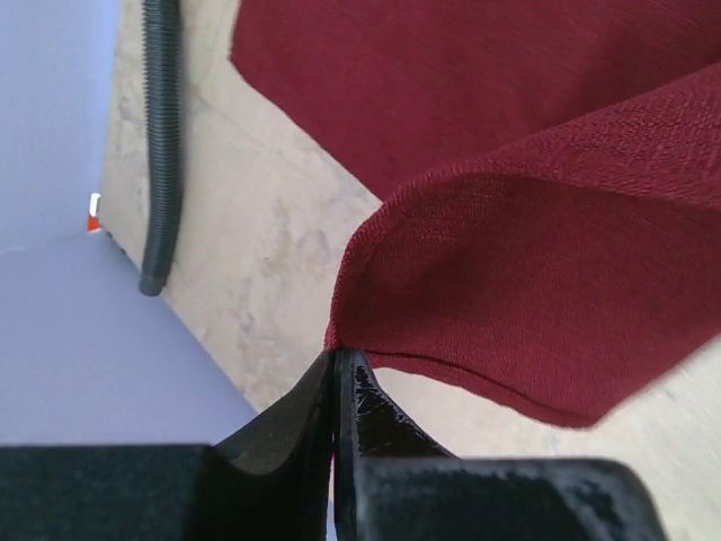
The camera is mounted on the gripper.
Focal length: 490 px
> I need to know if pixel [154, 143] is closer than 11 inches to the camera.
no
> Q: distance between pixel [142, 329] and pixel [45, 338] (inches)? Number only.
3
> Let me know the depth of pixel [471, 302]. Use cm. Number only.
19
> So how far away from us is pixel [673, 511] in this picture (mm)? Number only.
239
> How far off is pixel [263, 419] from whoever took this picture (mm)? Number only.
91
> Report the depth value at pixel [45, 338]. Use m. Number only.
0.48
